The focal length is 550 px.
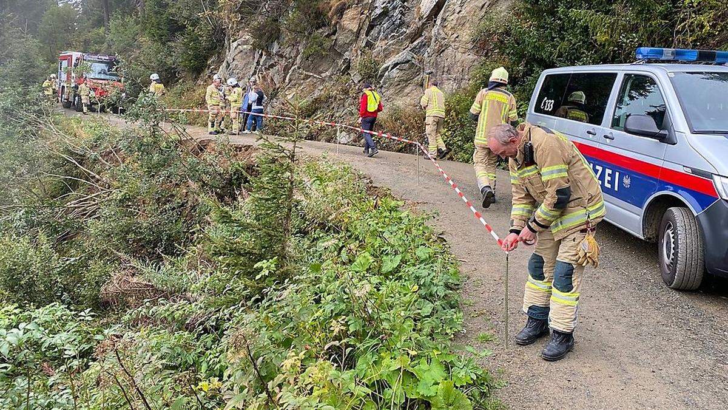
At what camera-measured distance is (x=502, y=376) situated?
12.8ft

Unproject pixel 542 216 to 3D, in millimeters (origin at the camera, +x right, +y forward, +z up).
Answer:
(1265, 3922, -82)

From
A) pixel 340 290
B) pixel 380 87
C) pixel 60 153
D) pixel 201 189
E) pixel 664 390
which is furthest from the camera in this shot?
pixel 380 87

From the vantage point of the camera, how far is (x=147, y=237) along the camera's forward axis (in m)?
10.2

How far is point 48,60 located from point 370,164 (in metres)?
43.0

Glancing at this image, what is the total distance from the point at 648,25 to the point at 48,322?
10964 mm

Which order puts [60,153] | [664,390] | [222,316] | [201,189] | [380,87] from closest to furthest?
[664,390], [222,316], [201,189], [60,153], [380,87]

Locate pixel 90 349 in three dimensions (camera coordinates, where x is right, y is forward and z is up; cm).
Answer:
(-294, 595, -155)

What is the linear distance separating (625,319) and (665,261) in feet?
3.25

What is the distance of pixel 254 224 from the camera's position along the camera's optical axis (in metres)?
6.10

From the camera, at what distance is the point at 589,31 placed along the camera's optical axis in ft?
37.1

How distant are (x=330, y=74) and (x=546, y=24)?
26.1ft

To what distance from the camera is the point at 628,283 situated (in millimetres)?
5512

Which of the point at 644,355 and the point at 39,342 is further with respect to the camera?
the point at 39,342

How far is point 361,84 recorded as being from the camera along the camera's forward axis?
17.0 meters

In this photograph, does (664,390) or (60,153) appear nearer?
(664,390)

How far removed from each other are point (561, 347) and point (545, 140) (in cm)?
154

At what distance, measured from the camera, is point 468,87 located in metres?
14.0

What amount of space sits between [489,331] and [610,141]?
2893mm

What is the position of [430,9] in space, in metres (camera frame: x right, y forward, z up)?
(1.92, 16.03, 5.65)

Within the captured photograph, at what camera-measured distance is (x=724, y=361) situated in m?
4.06

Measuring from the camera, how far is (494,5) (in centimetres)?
1446

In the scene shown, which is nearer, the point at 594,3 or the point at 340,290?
the point at 340,290
